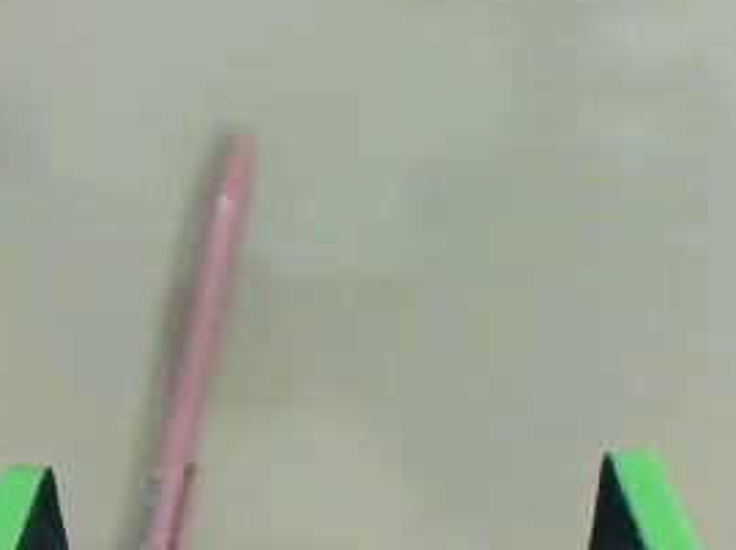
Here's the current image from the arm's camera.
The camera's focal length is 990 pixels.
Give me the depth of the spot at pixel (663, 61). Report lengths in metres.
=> 0.271 metres
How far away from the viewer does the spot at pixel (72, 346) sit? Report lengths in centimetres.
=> 27.0 centimetres
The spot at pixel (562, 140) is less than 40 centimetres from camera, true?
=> yes
